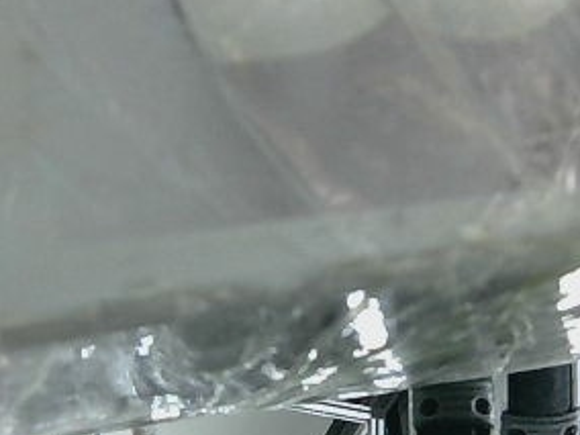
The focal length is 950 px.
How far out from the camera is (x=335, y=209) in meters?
0.089

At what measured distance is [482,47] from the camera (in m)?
0.091

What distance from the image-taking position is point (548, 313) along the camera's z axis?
0.367 feet

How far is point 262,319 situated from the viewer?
0.313 ft

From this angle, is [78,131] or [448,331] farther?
[448,331]

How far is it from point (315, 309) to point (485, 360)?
6.3 centimetres

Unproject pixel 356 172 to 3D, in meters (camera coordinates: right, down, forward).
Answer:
(0.006, -0.004, 0.091)

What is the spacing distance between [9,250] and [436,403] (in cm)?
12.6

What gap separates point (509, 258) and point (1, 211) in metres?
0.047

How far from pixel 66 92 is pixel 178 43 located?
0.037 feet

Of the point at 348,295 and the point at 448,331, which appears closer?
the point at 348,295

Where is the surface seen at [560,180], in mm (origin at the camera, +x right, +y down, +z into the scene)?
(26, -4, 90)

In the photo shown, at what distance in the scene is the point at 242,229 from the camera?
0.088 metres

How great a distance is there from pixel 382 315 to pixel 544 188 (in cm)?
2.3

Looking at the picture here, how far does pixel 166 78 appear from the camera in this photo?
9.2cm

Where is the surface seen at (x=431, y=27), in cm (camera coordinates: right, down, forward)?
(1.3, -1.8, 9.1)

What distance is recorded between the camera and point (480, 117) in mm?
91

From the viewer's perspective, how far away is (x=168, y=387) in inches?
4.58

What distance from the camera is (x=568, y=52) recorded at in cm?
9.2

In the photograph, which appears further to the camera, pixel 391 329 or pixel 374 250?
pixel 391 329
